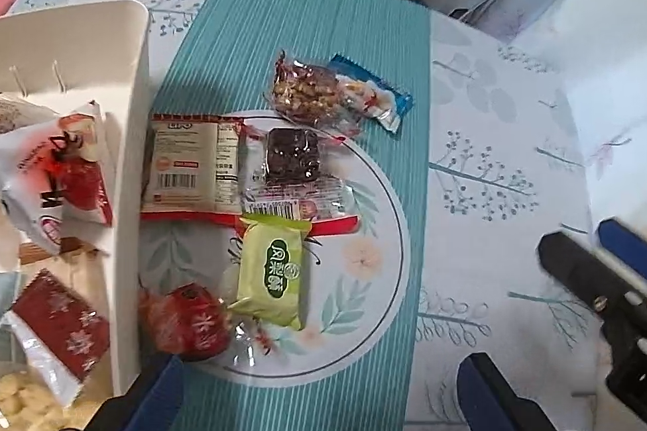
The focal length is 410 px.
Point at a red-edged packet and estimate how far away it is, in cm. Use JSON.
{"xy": [189, 170], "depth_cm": 26.7}
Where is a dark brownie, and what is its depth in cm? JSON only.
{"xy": [292, 154], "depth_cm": 28.6}
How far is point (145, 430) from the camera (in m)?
0.086
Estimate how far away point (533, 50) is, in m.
0.455
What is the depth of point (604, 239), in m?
0.179
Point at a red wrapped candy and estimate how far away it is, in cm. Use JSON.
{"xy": [185, 319], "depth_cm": 22.5}
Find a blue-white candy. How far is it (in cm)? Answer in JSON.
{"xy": [372, 100], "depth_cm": 31.2}
